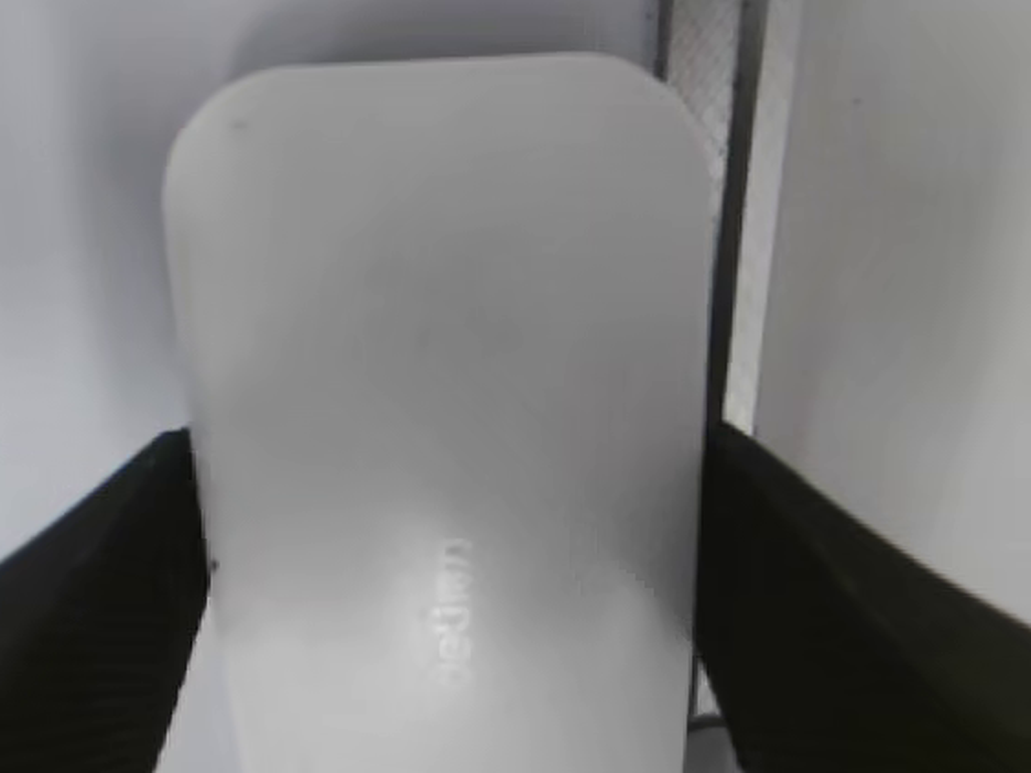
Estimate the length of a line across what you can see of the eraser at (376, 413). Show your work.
Physical span ≈ 6.0 cm
Endpoints: (193, 413), (702, 413)
Apparent span = 702 - 193 = 509 px
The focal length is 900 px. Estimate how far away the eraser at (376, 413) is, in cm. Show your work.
Depth = focal length * physical span / apparent span = 900 * 6.0 / 509 = 10.6 cm
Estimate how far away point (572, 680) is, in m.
0.113
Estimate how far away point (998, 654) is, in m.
0.069
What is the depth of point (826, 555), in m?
0.085
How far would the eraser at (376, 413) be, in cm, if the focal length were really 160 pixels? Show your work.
Depth = focal length * physical span / apparent span = 160 * 6.0 / 509 = 1.9 cm
